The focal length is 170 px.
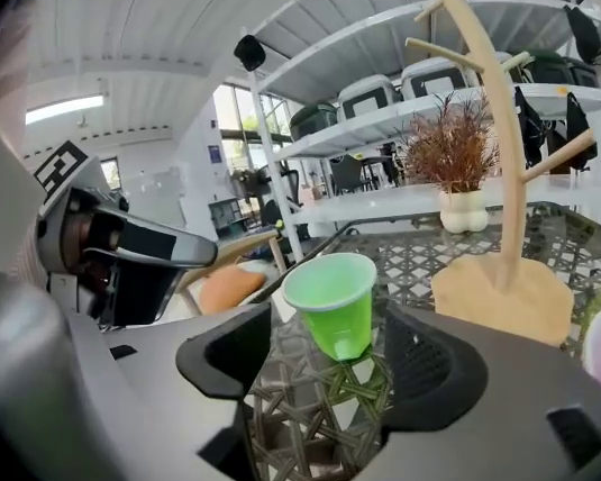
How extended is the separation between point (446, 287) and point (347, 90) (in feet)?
3.064

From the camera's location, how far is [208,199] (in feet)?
11.464

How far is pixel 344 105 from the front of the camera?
675 millimetres

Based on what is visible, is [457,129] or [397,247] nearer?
[457,129]

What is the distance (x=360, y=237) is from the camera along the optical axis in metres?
0.418

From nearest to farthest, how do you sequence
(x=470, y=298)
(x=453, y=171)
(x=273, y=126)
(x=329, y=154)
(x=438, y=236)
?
(x=470, y=298), (x=453, y=171), (x=438, y=236), (x=329, y=154), (x=273, y=126)

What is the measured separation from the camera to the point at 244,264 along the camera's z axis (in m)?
1.520

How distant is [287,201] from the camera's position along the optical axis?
96.1 centimetres

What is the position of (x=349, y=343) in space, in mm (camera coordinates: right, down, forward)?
(36, 81, 119)

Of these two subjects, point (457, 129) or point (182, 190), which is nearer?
point (457, 129)

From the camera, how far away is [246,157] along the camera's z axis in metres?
4.423

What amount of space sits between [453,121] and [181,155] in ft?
13.922

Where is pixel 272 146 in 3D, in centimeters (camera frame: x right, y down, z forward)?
(-16.7, -51.6, 86.3)

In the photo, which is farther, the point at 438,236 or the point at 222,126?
the point at 222,126

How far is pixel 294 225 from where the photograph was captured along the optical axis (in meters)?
0.987

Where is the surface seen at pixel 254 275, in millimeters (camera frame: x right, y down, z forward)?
(-315, 242, 1153)

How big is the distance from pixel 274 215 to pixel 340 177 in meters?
1.047

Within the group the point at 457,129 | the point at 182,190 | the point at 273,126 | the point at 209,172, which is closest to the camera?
the point at 457,129

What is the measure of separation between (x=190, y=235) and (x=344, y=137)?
0.813 metres

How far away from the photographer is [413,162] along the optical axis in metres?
0.261

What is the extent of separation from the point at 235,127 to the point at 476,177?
17.532 feet

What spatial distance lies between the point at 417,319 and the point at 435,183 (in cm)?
31.9

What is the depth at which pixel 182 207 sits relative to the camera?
10.031 ft
